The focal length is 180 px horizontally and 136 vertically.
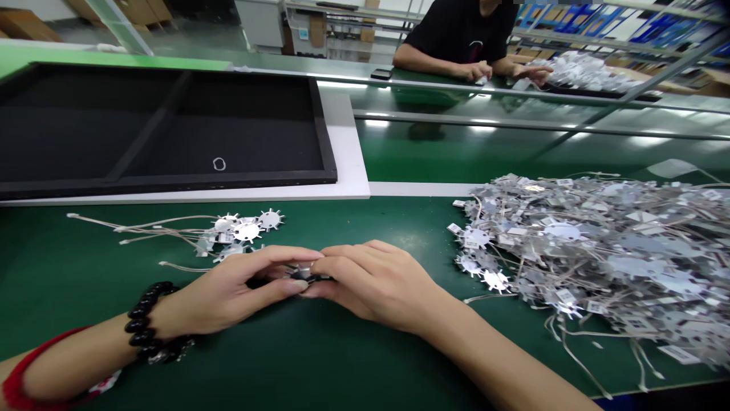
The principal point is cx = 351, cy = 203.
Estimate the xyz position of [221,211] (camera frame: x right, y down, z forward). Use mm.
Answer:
(-180, 14, 245)

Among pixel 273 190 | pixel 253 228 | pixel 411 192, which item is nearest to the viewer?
pixel 253 228

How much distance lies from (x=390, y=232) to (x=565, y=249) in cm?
20.3

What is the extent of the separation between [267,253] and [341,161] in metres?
0.23

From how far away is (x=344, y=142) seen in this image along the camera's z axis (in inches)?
13.06

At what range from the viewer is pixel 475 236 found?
9.60 inches

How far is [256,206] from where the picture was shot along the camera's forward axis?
25.7 centimetres

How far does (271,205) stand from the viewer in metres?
0.26

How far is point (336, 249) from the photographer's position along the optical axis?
0.509 ft

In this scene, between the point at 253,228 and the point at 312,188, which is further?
the point at 312,188

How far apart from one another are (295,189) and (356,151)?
14.7 centimetres

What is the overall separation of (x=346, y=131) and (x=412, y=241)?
293 millimetres

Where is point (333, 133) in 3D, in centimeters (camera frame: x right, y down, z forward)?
(-3.3, -17.8, 34.0)

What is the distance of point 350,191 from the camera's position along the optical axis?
27.7 cm

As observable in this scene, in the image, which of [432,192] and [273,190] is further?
[432,192]

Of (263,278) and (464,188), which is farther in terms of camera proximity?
(464,188)

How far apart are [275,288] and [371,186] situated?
233 mm

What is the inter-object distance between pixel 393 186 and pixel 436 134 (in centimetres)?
112.0

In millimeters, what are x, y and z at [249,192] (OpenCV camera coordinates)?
(-147, -23, 259)

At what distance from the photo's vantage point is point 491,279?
22.2cm

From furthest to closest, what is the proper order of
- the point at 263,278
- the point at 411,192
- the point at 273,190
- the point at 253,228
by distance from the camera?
the point at 411,192, the point at 273,190, the point at 253,228, the point at 263,278

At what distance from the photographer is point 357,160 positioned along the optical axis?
0.31 m

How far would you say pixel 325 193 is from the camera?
270mm
